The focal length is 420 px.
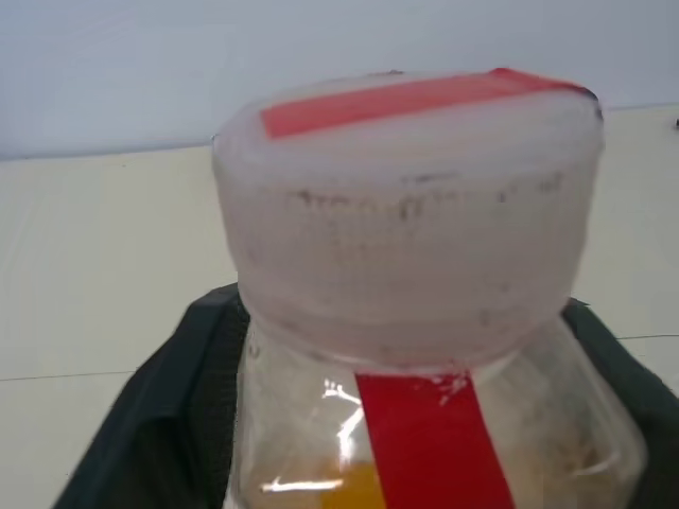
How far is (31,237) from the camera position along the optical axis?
1.301 ft

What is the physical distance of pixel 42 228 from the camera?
40.9 centimetres

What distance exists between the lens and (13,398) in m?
0.23

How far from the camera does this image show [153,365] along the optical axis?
6.4cm

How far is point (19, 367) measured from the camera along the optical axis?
0.25 metres

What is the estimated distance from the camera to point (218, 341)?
68mm

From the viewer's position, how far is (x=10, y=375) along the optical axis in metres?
0.24

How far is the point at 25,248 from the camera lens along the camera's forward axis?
1.239ft

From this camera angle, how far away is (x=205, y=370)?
2.46 inches
